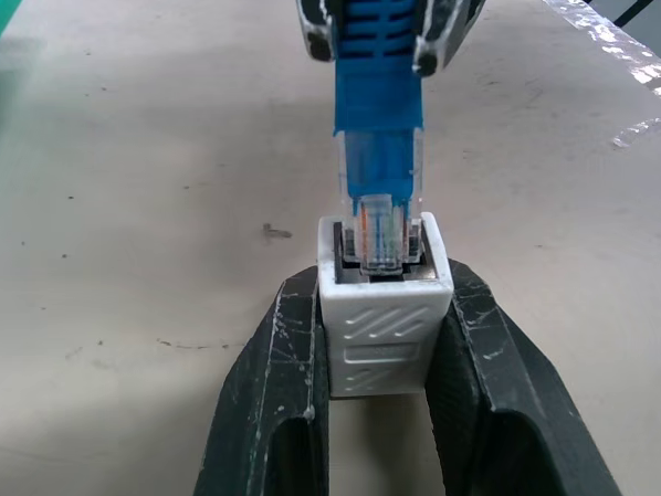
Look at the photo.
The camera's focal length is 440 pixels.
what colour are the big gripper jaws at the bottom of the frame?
black, with pale scuffs
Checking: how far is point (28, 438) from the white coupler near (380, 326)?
7.1 cm
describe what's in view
A blue network cable's clear plug is held at the opening of a white connector gripped between two scuffed dark jaws, above a pale, marked work surface.
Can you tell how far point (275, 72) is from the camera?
16.7 cm
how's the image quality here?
fairly clear but a bit soft
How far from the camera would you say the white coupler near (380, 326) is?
7.3 cm
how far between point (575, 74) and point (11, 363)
20.6 cm
